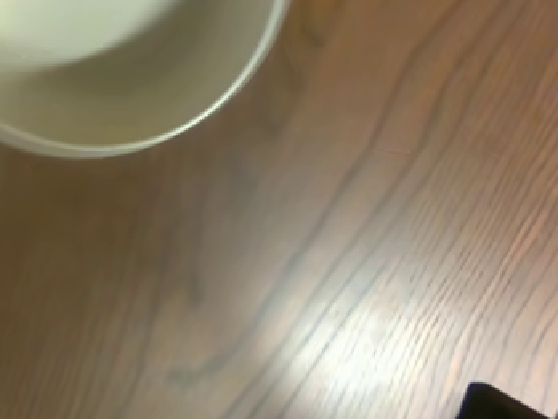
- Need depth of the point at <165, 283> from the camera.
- 30.2cm
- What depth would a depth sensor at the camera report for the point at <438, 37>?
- 31.5cm
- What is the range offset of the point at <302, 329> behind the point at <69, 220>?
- 4.8cm
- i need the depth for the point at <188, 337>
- 31.1cm
